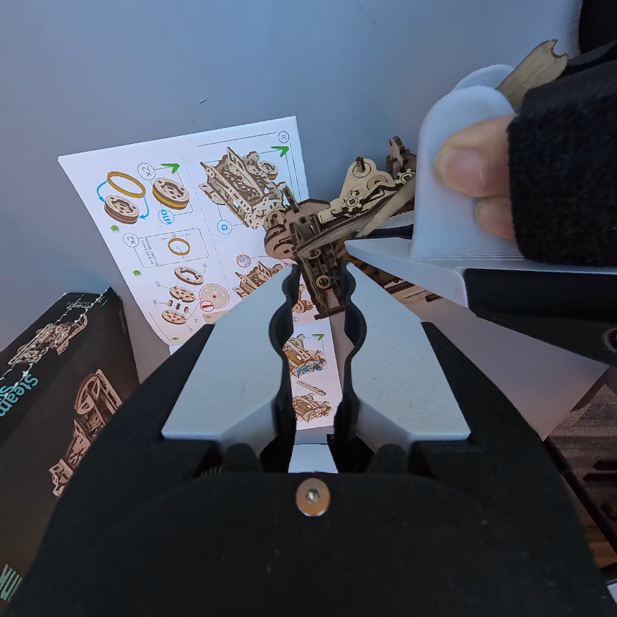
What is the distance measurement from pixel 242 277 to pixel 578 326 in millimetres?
195

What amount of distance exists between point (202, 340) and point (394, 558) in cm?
7.0

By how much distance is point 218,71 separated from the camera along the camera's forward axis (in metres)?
0.150

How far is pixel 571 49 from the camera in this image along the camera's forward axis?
0.144 m

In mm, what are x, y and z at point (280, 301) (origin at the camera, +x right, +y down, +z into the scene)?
(-10, -3, 105)

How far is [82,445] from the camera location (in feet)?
0.668

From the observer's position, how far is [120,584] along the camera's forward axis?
45mm

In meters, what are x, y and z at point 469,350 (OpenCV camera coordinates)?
(0.156, 0.039, 0.279)

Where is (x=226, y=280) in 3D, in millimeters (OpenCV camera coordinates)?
(-61, -22, 223)

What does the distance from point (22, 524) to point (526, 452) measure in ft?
0.739

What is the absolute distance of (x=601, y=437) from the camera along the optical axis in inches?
66.05

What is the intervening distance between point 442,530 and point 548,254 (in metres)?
0.060

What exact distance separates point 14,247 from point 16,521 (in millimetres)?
164

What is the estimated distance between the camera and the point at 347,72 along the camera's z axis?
150mm

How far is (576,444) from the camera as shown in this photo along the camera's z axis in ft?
5.600

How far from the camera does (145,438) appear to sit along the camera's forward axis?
6.7 cm

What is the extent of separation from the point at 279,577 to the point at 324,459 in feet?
1.100

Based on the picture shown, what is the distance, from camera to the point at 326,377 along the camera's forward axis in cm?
29.0
